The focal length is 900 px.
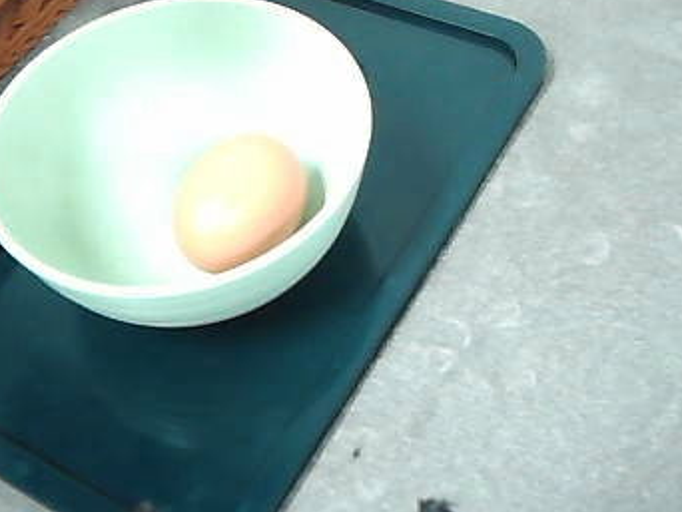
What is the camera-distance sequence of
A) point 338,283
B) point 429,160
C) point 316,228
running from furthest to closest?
1. point 429,160
2. point 338,283
3. point 316,228

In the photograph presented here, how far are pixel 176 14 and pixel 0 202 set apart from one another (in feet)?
0.32

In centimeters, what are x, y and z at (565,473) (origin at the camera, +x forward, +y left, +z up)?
(29.0, -7.2, -7.0)

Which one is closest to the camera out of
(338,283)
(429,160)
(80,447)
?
(80,447)

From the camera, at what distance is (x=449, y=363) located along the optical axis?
316 mm

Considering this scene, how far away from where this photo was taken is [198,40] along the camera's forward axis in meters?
0.34

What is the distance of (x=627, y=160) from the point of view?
0.36 meters

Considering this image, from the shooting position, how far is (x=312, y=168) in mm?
334

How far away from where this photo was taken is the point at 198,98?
350mm

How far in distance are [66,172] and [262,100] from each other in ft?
0.26

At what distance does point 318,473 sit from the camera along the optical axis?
0.970 feet

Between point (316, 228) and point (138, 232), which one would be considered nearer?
point (316, 228)

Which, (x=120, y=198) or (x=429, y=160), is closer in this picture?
(x=120, y=198)

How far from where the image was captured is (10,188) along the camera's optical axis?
301 mm

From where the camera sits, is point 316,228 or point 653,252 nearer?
point 316,228

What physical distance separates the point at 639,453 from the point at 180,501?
14.9 cm

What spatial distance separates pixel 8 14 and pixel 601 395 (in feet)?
0.94

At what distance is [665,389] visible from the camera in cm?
30.5

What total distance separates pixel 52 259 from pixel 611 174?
0.692 feet

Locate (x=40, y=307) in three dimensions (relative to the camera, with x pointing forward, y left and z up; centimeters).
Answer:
(33.7, 11.4, -2.0)

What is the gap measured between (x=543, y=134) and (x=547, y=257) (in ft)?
0.20

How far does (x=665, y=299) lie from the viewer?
1.063 ft

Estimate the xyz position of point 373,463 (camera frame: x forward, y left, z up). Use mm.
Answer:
(296, -11, -69)
